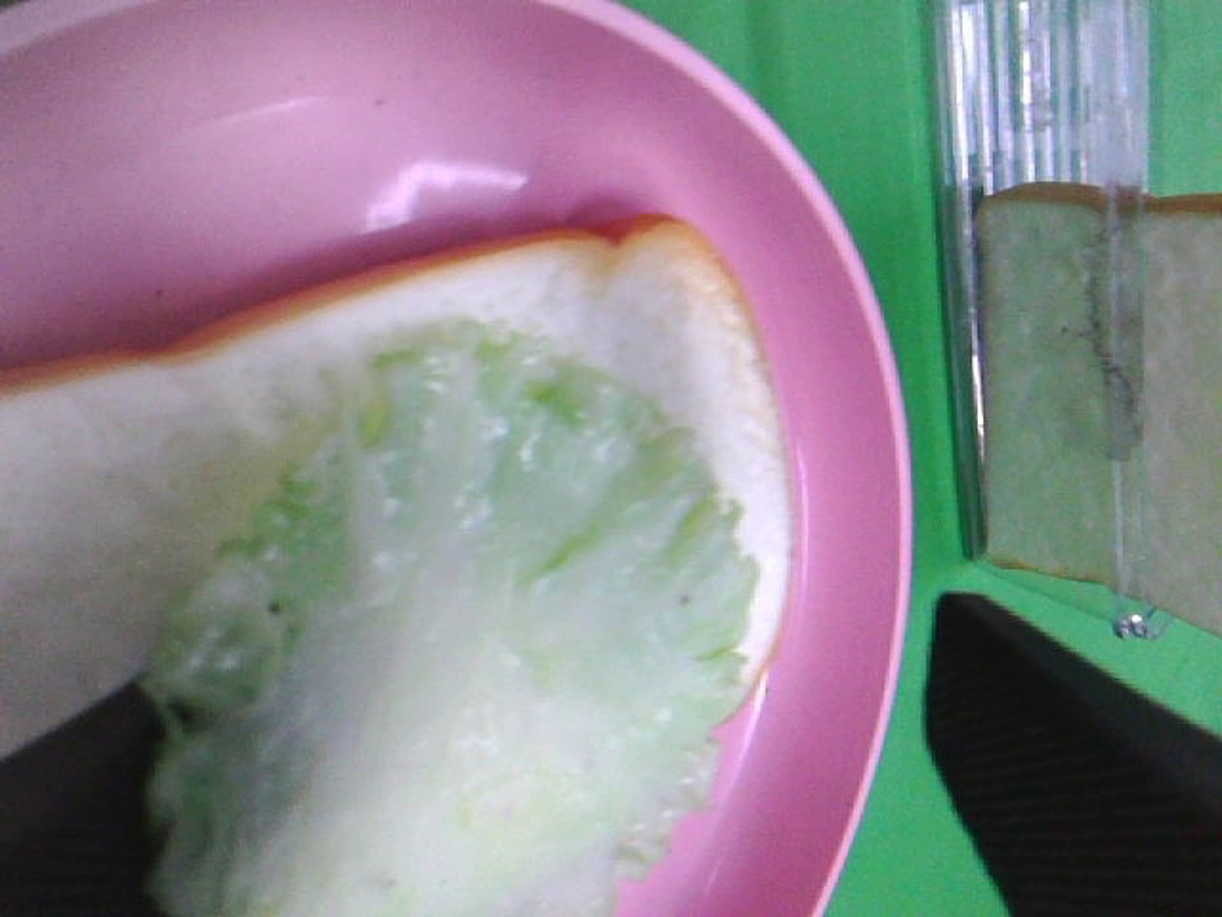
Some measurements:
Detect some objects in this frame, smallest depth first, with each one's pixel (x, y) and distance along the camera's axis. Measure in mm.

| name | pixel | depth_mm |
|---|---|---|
| white bread slice | [123, 478] | 109 |
| pink plate | [167, 169] | 120 |
| green lettuce leaf | [472, 654] | 142 |
| white bread slice | [1051, 505] | 260 |
| clear plastic container | [1081, 140] | 292 |

